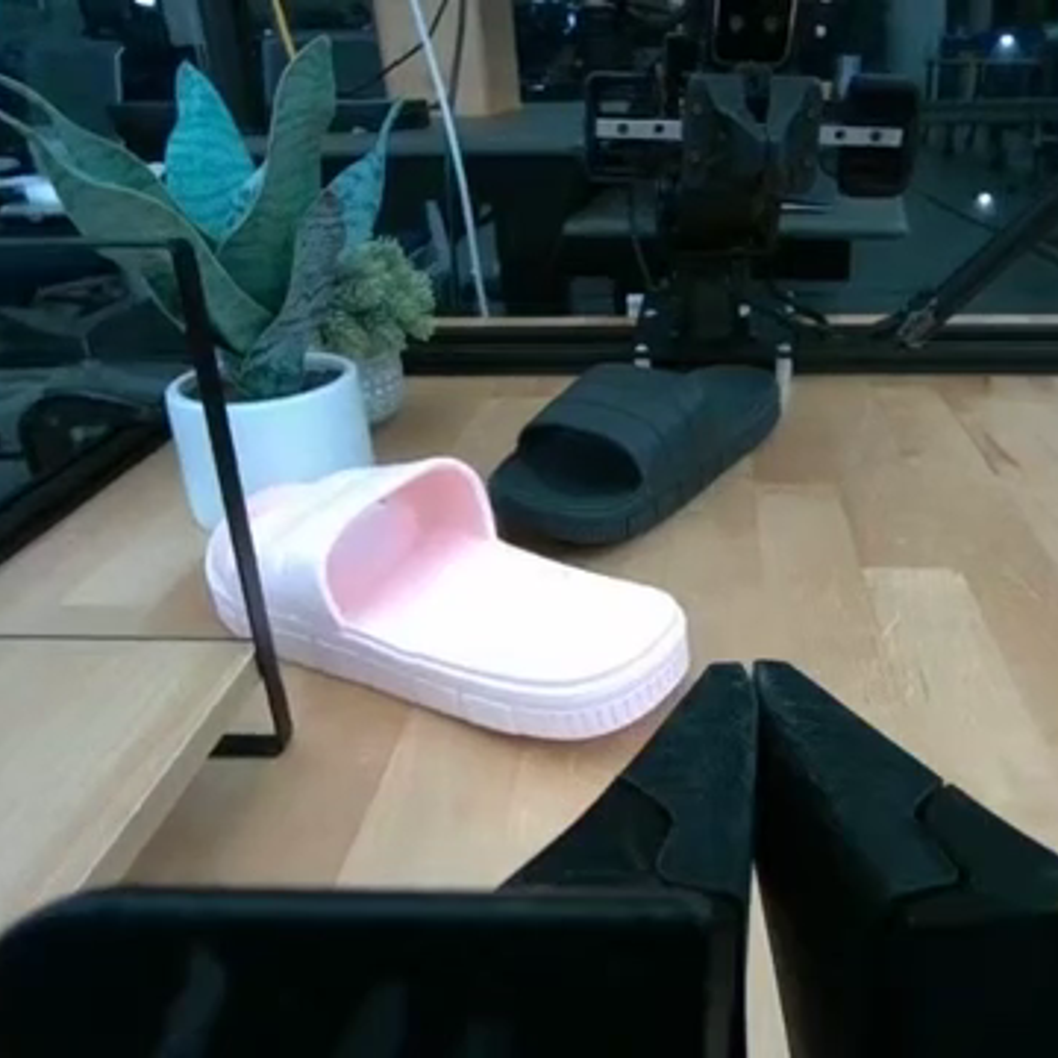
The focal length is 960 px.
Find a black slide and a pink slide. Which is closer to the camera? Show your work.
Black slide: at (645, 430), depth ≈ 49.0 cm
Pink slide: at (527, 645), depth ≈ 36.0 cm
Compare the depths: 36.0 < 49.0
Closer to the camera: pink slide
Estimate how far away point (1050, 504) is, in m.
0.522
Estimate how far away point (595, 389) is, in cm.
52.0
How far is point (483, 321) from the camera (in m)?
0.881
